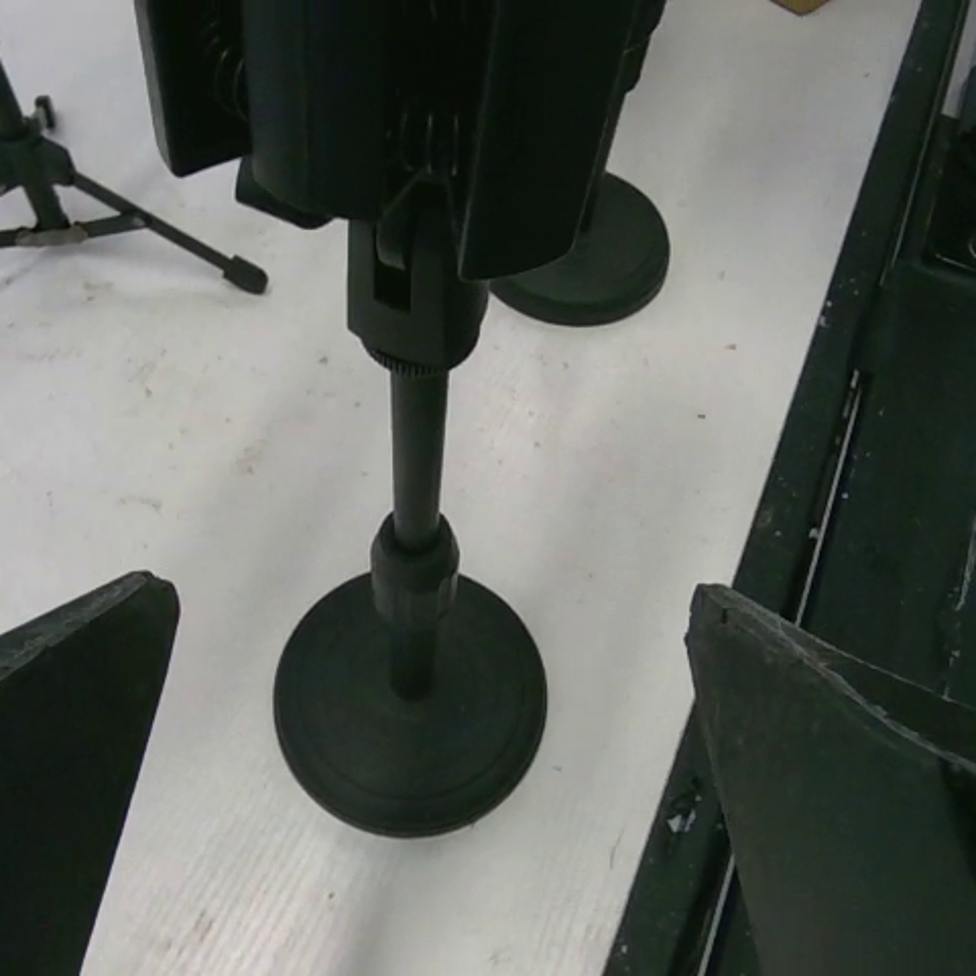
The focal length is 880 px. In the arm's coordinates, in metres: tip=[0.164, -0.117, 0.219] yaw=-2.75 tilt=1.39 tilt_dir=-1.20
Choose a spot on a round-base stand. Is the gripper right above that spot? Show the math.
Round-base stand: pixel (405, 763)
Going straight down, the gripper lands at: (406, 809)
Error right in the image ≈ -0.001 m
Error up in the image ≈ 0.017 m
Image right, in the arm's axes = (cos(yaw), sin(yaw)) = (cos(-2.75), sin(-2.75)) = (-0.924, -0.382)
Image up, in the arm's axes = (-sin(yaw), cos(yaw)) = (0.382, -0.924)
Move = error right × image right + error up × image up = -0.001 × (-0.924, -0.382) + 0.017 × (0.382, -0.924) = (0.007, -0.015) m
Goal = tip + move = (0.164, -0.117) + (0.007, -0.015) = (0.171, -0.132) m
Distance to move = √(0.007² + (-0.015)²) = 0.017 m
Lined up (within 0.02 m)? 0.017 < 0.02, so yes
